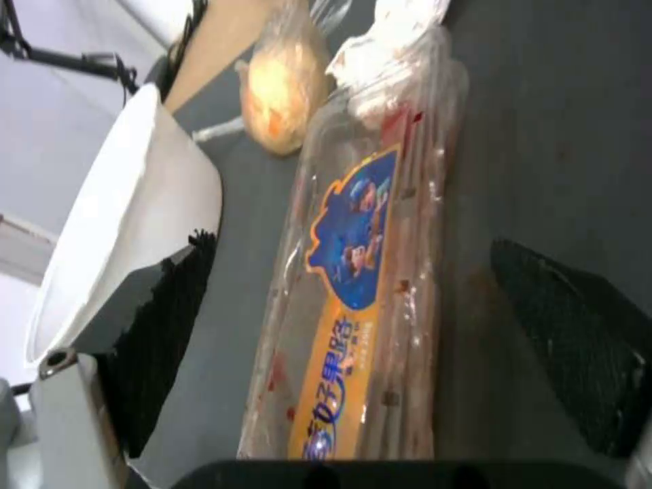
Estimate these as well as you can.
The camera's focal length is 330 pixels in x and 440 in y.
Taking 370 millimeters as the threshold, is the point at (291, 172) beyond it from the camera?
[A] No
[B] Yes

[A]

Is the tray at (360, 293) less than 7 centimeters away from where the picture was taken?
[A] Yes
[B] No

[B]

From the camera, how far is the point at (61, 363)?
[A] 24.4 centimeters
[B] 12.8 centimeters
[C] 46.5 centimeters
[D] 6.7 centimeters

[D]

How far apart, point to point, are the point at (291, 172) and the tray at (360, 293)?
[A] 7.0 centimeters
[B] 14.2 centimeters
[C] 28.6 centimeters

[B]

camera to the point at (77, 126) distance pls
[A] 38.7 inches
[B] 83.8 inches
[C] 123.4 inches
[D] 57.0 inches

[A]

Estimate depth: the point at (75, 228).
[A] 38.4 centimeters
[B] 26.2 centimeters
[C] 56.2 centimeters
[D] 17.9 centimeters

[A]

